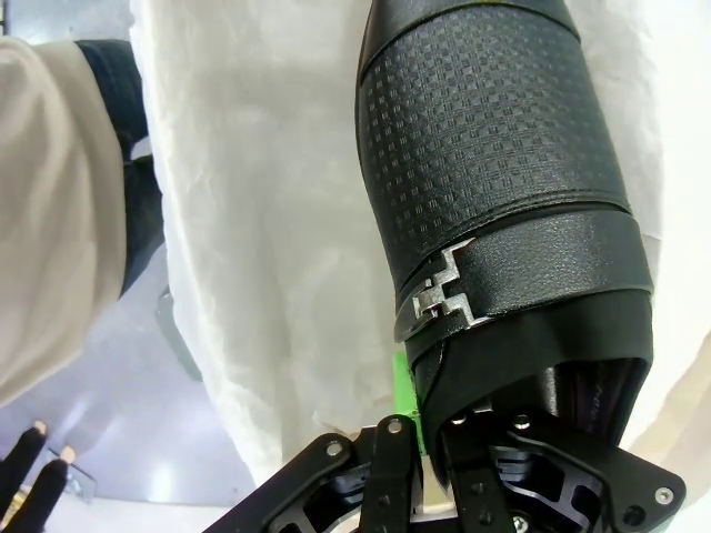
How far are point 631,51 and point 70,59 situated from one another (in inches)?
17.59

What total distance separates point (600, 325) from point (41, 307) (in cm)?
37.3

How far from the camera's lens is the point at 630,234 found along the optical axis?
9.5 cm

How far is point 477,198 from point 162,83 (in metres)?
0.12

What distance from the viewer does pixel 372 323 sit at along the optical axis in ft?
0.96

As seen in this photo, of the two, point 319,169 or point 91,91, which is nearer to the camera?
point 319,169

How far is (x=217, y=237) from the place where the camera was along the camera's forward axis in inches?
6.47

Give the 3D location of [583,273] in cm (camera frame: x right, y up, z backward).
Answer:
(5.6, 0.0, -8.9)

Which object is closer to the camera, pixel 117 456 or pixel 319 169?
pixel 319 169

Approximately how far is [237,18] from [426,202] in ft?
0.58

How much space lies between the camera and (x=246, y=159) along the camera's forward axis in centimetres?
24.6

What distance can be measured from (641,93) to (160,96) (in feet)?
0.66

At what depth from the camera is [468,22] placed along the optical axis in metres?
0.11

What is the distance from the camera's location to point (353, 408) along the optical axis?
268mm

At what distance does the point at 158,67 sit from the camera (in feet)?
0.43

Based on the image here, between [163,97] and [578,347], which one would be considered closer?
[578,347]

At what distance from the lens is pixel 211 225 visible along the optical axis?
0.16 meters

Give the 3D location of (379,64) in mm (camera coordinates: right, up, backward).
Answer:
(8, 71, -125)

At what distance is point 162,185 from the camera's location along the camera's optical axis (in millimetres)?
149

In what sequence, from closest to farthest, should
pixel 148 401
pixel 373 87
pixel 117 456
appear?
pixel 373 87, pixel 148 401, pixel 117 456

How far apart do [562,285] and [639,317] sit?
0.03m

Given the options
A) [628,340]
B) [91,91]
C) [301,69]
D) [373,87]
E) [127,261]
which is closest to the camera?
[628,340]

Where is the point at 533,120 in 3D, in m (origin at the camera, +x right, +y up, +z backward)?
(0.050, 0.043, -0.101)
